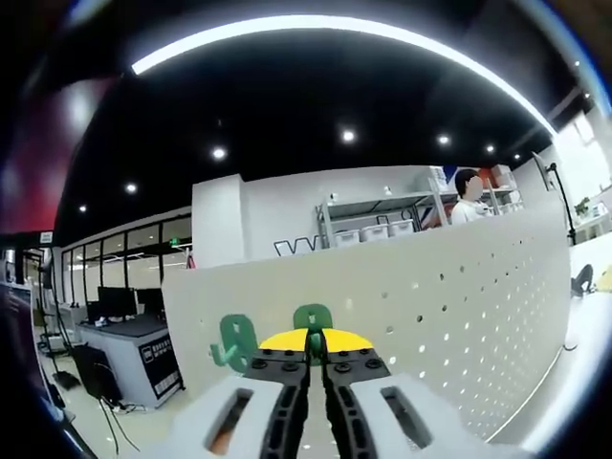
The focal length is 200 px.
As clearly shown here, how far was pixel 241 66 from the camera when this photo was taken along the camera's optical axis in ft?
4.711

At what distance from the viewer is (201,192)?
2.410m

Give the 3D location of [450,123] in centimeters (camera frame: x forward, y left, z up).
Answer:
(237.0, -231.0, 182.4)

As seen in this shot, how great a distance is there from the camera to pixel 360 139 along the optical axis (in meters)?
2.674

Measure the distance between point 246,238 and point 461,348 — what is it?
2487 millimetres

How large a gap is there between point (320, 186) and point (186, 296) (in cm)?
279.7

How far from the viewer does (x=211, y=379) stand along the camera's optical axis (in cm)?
10.9

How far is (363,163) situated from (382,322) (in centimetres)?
328.3

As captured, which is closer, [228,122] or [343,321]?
[343,321]

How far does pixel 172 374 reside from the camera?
1295mm

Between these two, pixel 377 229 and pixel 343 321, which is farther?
pixel 377 229

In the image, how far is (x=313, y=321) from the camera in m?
0.122

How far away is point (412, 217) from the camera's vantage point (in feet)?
9.121

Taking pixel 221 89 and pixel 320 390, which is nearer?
pixel 320 390

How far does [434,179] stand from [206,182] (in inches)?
124.28

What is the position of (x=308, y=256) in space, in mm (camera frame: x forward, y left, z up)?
(131, 2, -15)

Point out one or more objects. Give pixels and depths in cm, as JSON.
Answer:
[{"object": "green hook", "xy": [313, 318], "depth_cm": 12.3}, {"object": "white perforated mounting plate", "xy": [449, 287], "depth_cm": 13.0}, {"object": "person", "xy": [469, 196], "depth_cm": 123.5}]

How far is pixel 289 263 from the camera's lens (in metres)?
0.130
